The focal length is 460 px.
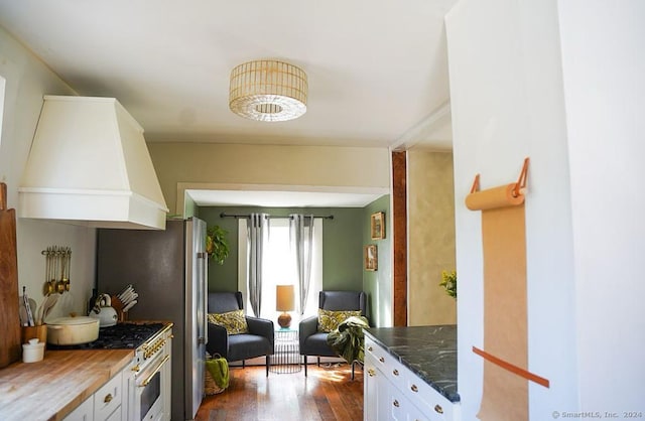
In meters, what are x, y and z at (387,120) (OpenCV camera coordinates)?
(0.55, -0.76, 3.85)

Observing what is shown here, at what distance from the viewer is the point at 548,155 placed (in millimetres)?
1279

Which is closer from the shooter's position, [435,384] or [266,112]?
[435,384]

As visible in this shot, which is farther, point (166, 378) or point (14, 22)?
point (166, 378)

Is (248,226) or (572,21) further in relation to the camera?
(248,226)

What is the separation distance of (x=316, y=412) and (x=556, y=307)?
3.40 meters

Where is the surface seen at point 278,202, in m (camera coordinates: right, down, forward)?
(-0.58, -0.10, 6.02)

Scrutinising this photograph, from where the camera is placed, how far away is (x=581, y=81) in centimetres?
120

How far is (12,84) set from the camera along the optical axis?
237 centimetres

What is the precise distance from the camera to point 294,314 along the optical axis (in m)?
6.46

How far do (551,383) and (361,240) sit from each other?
5.35 metres

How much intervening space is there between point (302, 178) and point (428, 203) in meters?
1.36

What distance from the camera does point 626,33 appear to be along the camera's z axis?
1248 mm

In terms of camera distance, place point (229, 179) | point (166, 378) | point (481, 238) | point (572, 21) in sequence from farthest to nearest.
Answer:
1. point (229, 179)
2. point (166, 378)
3. point (481, 238)
4. point (572, 21)

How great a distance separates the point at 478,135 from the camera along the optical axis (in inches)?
67.7

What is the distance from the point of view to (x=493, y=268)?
1567mm

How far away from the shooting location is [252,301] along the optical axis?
630 cm

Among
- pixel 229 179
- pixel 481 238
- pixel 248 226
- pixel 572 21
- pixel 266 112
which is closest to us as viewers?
pixel 572 21

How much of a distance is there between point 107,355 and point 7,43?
1691 mm

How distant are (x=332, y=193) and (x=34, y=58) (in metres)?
2.87

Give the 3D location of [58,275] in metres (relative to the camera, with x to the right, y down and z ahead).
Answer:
(-1.70, 0.42, 2.97)

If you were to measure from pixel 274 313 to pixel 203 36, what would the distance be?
4.73 metres

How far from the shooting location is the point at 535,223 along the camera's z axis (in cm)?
134
